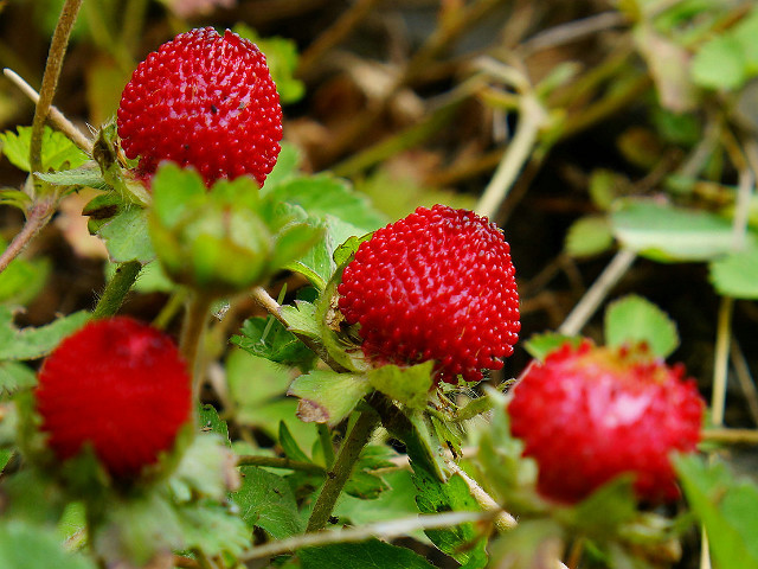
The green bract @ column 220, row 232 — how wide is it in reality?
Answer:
1 cm
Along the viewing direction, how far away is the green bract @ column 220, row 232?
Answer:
8 cm
